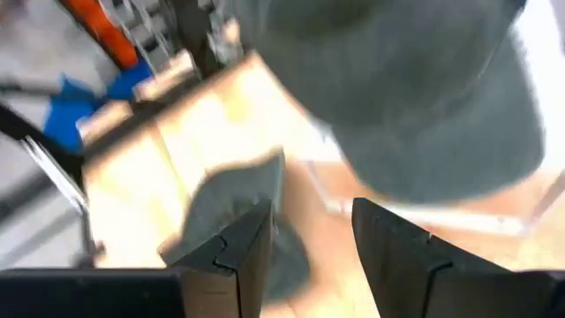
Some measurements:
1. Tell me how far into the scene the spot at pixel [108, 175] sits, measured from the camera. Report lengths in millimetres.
Roughly 582 millimetres from the viewpoint.
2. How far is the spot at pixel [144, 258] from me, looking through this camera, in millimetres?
It's 431 millimetres away.
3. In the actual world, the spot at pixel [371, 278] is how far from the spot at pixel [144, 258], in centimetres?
Straight line: 43.1 centimetres.
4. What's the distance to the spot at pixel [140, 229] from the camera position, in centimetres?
About 46.8 centimetres.
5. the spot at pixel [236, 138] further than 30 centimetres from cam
yes
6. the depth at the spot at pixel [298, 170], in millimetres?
The depth is 432 millimetres.
